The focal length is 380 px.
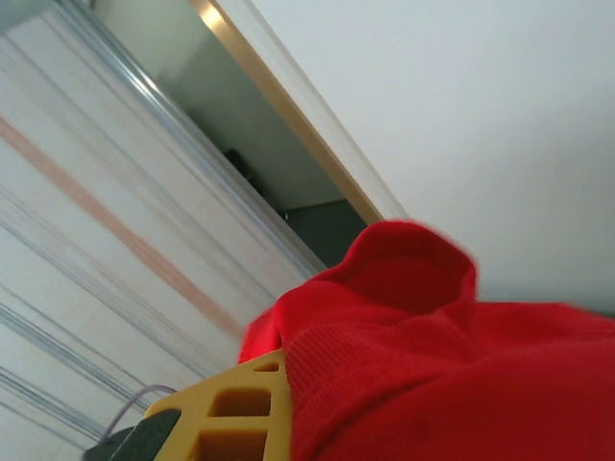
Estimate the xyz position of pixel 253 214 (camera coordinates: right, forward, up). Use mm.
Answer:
(-123, 899, 32)

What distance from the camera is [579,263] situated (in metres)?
0.600

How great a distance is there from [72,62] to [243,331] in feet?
2.118

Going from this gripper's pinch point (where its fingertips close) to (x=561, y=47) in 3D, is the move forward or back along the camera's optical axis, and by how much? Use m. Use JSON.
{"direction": "forward", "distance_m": 0.306}

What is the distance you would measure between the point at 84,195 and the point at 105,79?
23.2cm

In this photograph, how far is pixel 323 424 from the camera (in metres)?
0.059

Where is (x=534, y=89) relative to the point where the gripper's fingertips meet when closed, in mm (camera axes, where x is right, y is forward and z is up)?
(272, 352, 198)

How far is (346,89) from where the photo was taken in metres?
0.606

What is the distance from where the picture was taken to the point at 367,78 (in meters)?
0.567

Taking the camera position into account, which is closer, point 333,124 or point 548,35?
point 548,35

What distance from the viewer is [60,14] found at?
692mm

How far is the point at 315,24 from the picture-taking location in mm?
547

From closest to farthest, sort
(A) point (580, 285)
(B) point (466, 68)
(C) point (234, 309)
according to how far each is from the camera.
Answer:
(B) point (466, 68), (A) point (580, 285), (C) point (234, 309)

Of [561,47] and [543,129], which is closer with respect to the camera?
[561,47]

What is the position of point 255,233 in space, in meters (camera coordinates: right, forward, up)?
(-0.120, 0.909, -0.014)

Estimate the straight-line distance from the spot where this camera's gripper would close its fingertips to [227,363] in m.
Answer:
0.821

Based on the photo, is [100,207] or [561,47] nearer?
[561,47]

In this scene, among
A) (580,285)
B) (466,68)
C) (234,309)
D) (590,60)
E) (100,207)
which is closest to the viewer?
(590,60)

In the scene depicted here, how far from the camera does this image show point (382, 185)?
0.737 metres

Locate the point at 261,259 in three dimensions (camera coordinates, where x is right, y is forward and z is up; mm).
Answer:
(-105, 915, -76)

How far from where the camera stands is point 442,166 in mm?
613

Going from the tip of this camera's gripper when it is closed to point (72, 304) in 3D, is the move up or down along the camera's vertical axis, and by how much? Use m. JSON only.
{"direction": "down", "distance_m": 0.106}

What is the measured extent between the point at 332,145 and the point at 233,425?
687 millimetres

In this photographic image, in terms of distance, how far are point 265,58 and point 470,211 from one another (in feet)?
1.441

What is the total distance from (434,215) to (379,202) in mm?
116

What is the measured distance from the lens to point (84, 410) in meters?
0.678

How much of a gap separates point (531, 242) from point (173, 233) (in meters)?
0.678
